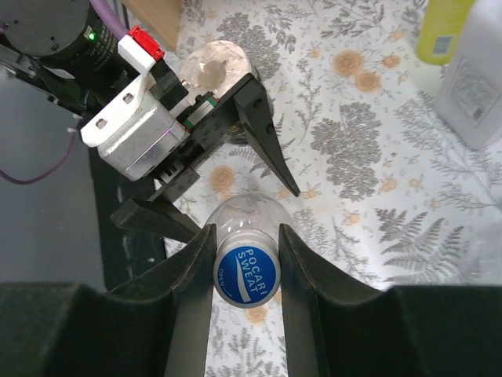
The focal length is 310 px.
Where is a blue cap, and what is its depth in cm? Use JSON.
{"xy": [246, 271], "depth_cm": 12.7}
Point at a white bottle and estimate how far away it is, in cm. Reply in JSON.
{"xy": [467, 104], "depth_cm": 29.6}
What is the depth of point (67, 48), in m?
0.18
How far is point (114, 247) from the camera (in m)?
0.50
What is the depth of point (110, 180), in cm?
53.5
